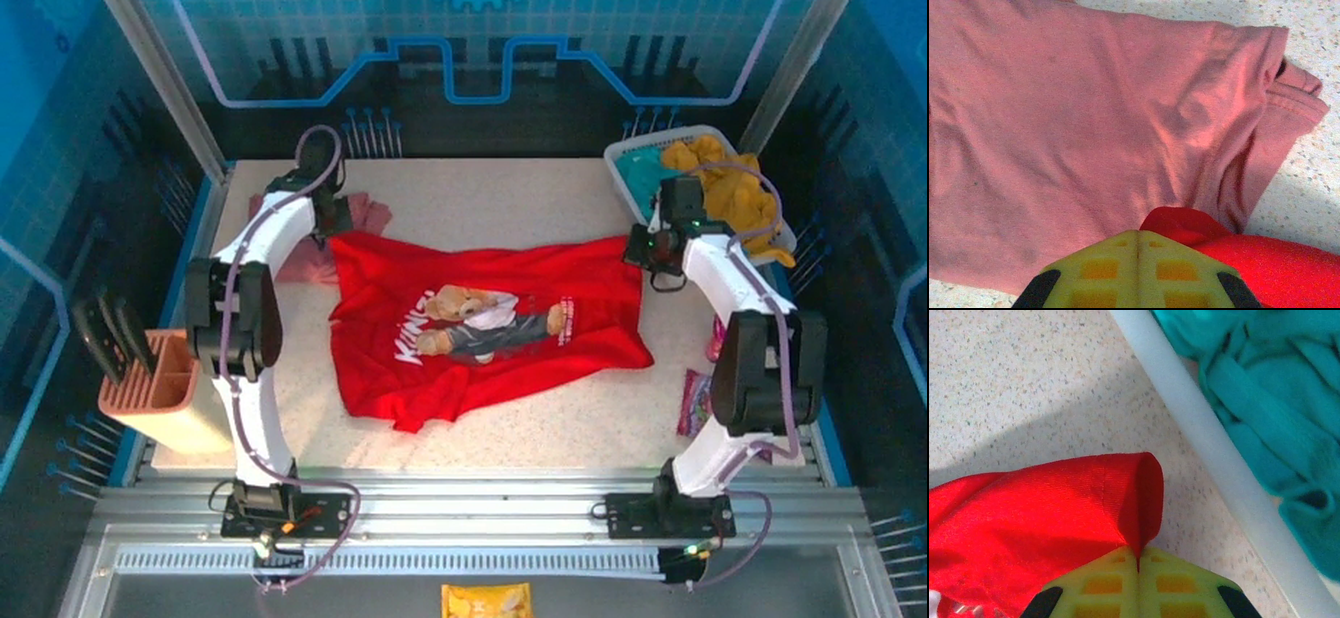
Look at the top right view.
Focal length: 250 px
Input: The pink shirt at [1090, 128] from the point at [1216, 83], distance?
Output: 8.2 cm
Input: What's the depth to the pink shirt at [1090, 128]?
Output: 16.2 cm
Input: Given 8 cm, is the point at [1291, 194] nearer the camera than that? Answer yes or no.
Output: no
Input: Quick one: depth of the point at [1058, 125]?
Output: 16.3 cm
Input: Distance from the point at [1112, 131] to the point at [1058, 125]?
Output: 3.6 cm
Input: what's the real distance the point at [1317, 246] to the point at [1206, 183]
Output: 10.2 cm
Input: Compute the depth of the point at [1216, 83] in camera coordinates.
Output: 14.8 cm
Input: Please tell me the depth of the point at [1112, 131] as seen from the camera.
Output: 16.2 cm
